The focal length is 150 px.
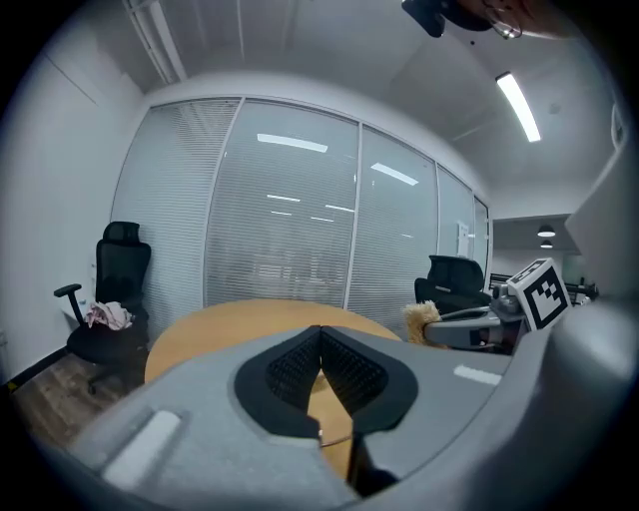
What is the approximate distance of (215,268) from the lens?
95.3 cm

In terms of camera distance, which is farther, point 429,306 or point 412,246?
point 412,246

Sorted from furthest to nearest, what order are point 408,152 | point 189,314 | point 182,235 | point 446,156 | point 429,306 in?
point 446,156 → point 408,152 → point 182,235 → point 189,314 → point 429,306

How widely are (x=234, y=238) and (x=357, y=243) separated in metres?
0.947

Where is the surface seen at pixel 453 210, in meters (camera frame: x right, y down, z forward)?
(1.804, -0.587, 1.593)

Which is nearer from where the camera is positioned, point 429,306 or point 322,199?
point 429,306

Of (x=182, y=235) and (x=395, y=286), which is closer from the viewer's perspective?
(x=182, y=235)

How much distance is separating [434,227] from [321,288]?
4.788 feet

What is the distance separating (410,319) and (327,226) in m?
1.004

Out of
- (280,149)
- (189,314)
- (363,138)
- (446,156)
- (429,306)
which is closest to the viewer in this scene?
(429,306)

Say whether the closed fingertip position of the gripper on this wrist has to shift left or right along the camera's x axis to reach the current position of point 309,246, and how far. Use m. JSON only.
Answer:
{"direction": "left", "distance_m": 0.089}

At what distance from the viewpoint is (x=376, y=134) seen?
1.241m

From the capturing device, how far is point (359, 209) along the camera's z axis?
120.5 centimetres

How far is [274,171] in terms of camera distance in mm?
1026

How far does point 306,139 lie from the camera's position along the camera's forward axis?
3.515 feet

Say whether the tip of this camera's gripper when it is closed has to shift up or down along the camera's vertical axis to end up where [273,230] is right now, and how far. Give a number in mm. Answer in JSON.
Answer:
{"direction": "up", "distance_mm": 223}

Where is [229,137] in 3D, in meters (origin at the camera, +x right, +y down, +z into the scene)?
(-0.723, -0.930, 0.913)

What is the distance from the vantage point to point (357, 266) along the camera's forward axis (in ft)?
3.988

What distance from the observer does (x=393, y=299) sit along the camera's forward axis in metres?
1.335

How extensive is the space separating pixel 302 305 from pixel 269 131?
4.543 ft

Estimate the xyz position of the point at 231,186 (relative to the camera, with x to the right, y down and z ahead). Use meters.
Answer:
(-0.649, -0.494, 0.955)

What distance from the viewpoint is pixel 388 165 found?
127.9 centimetres

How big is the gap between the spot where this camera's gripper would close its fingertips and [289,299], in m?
1.018

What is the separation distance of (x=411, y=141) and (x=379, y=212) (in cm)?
111.3

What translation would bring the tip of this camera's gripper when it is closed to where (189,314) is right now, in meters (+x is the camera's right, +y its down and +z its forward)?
(-0.626, 0.238, 0.441)

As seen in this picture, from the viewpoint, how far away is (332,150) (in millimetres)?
1133

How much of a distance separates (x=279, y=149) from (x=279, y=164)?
0.454ft
